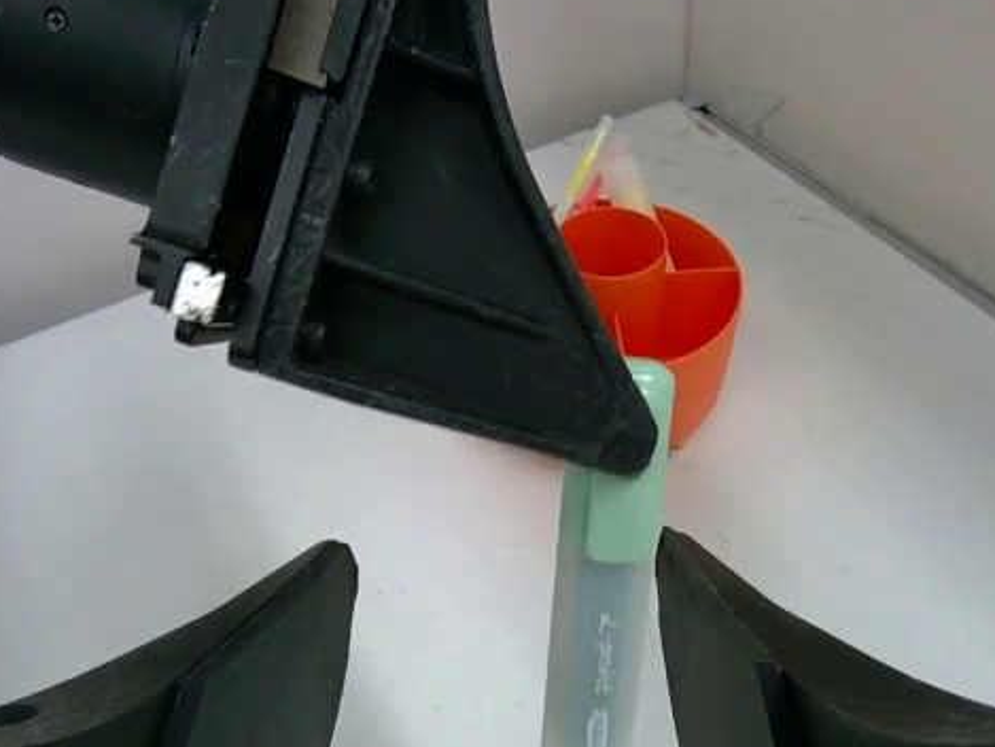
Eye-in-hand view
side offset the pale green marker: 2.1 cm right
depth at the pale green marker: 18.4 cm
